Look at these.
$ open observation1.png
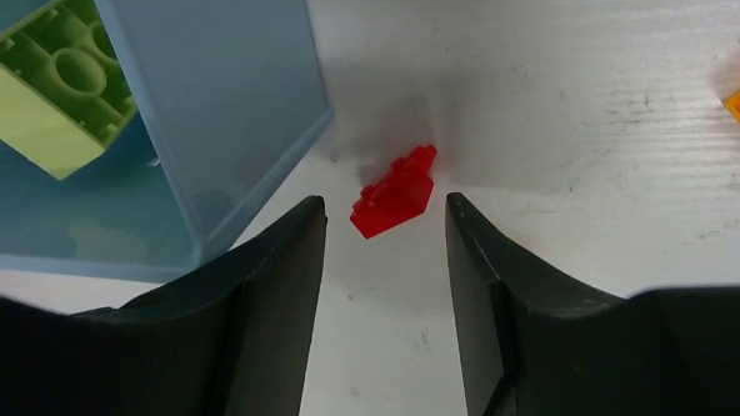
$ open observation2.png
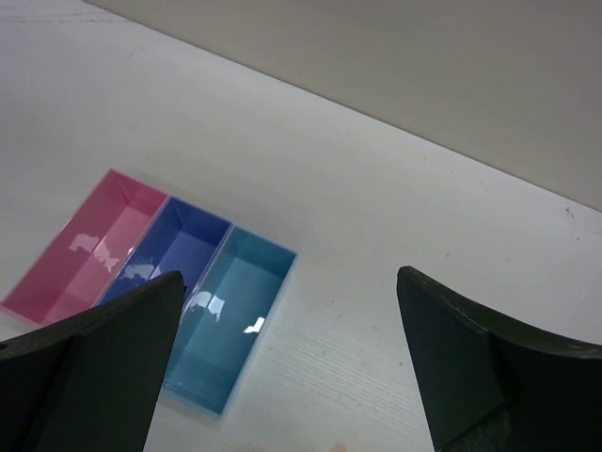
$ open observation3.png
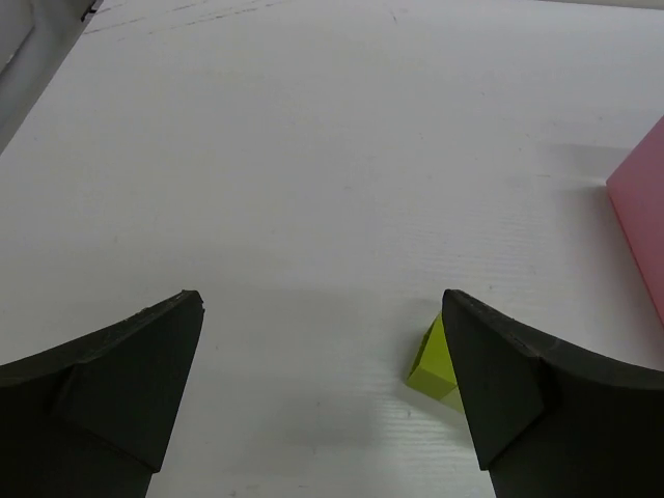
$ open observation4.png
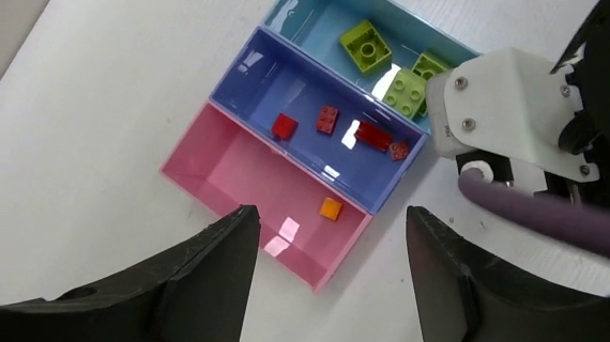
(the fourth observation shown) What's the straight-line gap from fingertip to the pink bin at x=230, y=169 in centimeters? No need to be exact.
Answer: approximately 28 cm
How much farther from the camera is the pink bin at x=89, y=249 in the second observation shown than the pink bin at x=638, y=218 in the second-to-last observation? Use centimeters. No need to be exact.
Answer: 15 cm
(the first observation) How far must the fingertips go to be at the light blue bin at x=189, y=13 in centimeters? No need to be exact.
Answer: approximately 8 cm
